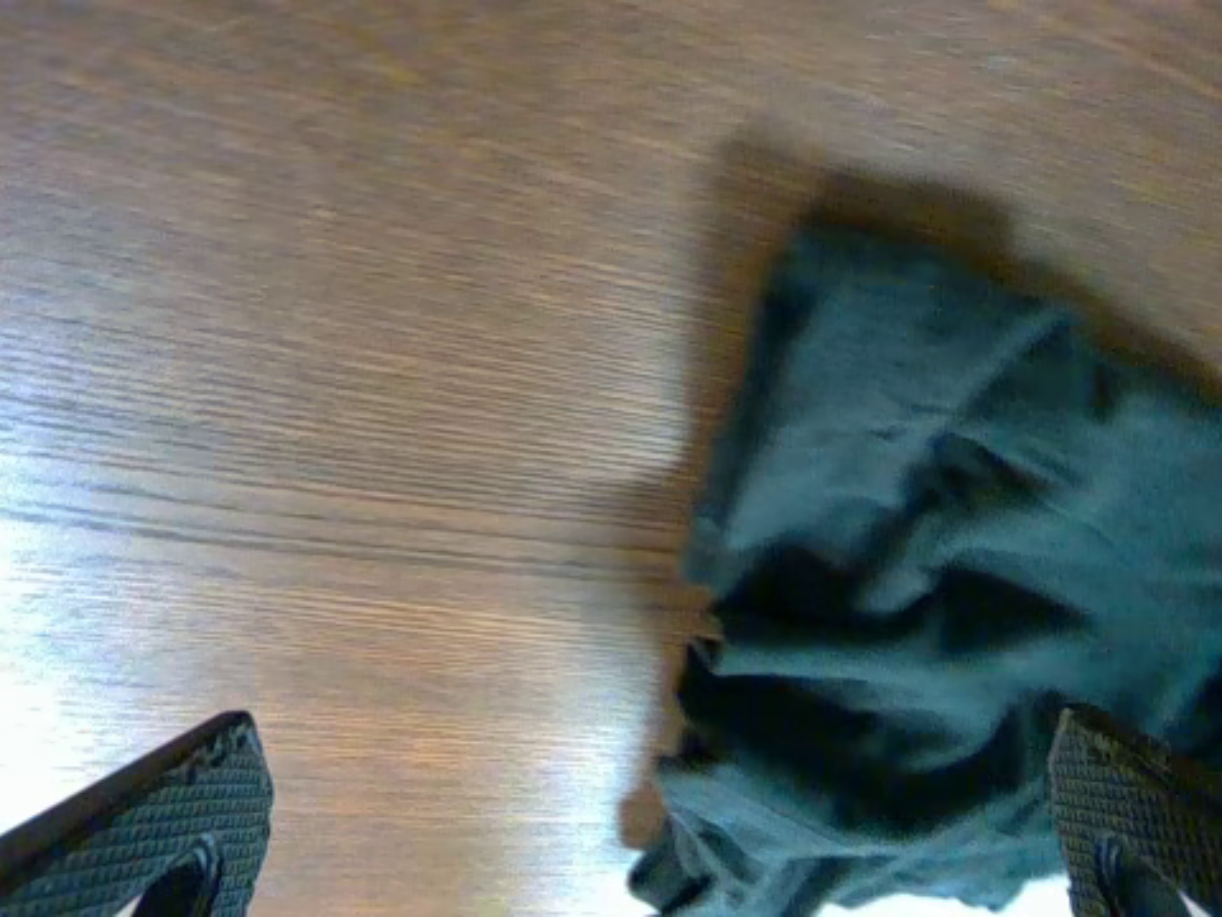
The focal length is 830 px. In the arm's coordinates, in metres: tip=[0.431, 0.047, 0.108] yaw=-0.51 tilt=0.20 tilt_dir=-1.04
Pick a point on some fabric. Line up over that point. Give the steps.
Fabric: at (1009, 536)
Where the gripper would land: (576, 349)
Gap right in the image ≈ 0.104 m
Gap up in the image ≈ -0.046 m
Image right, in the arm's axes = (cos(yaw), sin(yaw)) = (cos(-0.51), sin(-0.51)) = (0.873, -0.488)
Image up, in the arm's axes = (-sin(yaw), cos(yaw)) = (0.488, 0.873)
Move = gap right × image right + gap up × image up = 0.104 × (0.873, -0.488) + (-0.046) × (0.488, 0.873) = (0.068, -0.091) m
New position = tip + move = (0.431, 0.047) + (0.068, -0.091) = (0.499, -0.044) m
Distance to move = √(0.068² + (-0.091)²) = 0.114 m
Lined up already (within 0.02 m)? 0.114 ≥ 0.02, so no
